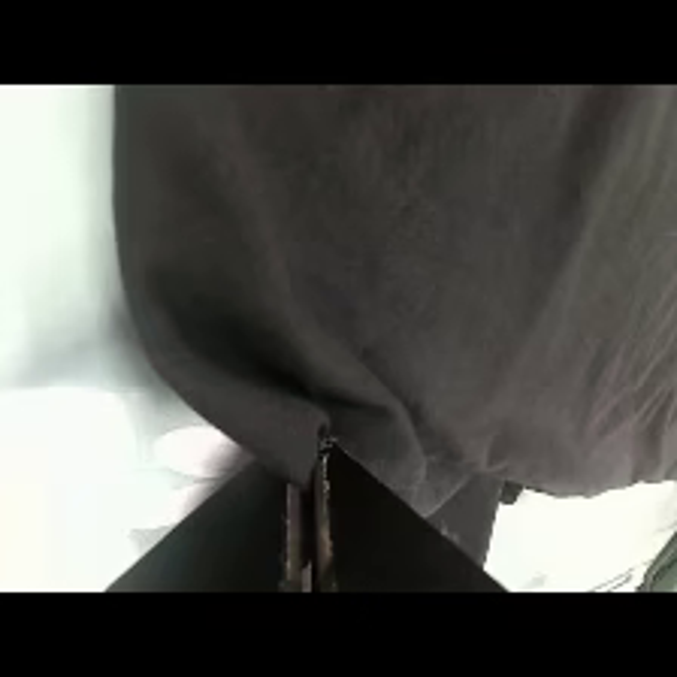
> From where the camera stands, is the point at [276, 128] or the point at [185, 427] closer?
The point at [276, 128], by the look of it.
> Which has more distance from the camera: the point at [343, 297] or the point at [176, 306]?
The point at [343, 297] is more distant.
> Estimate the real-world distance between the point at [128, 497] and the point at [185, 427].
My estimate is 2.2 centimeters.
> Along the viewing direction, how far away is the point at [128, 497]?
Depth: 17.3 centimeters.
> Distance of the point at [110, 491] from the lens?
16.8 centimeters, roughly.
